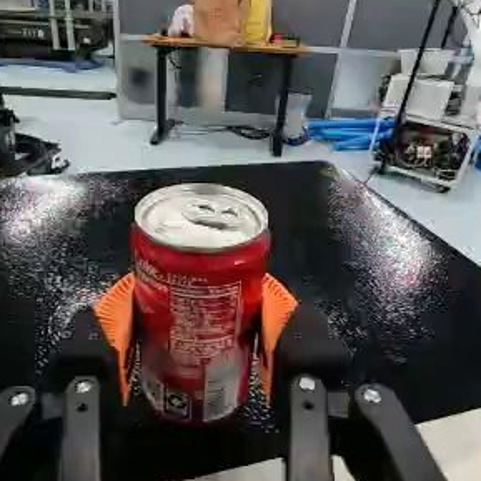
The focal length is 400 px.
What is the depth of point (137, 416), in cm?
19.7
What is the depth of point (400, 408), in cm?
11.8
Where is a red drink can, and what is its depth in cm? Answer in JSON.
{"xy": [202, 290], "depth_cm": 14.5}
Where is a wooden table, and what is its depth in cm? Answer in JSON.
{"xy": [265, 47], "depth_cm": 237.2}
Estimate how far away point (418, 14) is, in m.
2.705
